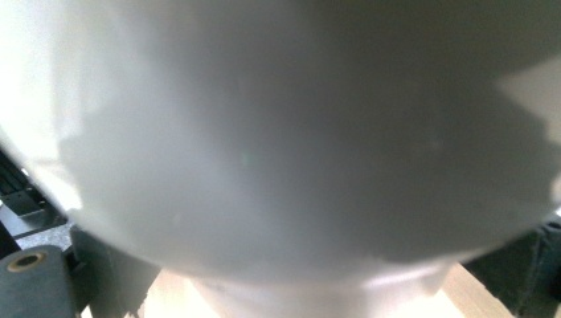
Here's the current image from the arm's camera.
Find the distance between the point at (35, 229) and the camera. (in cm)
118.5 centimeters.
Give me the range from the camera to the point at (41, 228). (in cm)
118.7 centimeters.
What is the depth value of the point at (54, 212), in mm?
1235 millimeters.
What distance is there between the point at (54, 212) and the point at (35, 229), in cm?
9.0 centimeters.
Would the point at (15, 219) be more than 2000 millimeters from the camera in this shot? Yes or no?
No.
